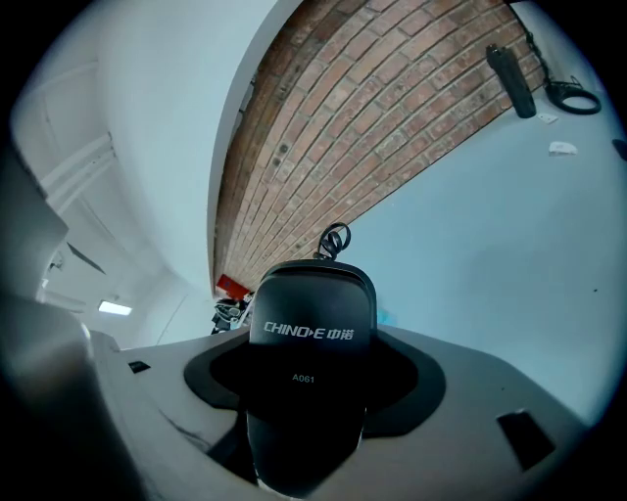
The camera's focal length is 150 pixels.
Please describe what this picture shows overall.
This is a wide fisheye view over a pale blue surface next to a brick wall, with a white wall and ceiling off to the left. A black device with white lettering sits at the bottom centre on a grey mount. A dark elongated object, a black loop and a small whitish item lie toward the upper right.

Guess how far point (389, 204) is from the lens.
51.2 cm

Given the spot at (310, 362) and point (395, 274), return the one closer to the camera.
the spot at (310, 362)

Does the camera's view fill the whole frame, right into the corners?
No, the wide fisheye view is cut off by dark, rounded corners.

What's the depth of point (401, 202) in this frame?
45.5 cm

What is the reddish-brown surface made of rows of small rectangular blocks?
A brick wall

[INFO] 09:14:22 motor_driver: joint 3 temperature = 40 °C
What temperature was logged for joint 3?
40 °C

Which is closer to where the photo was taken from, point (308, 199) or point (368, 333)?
point (368, 333)

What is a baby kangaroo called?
A joey

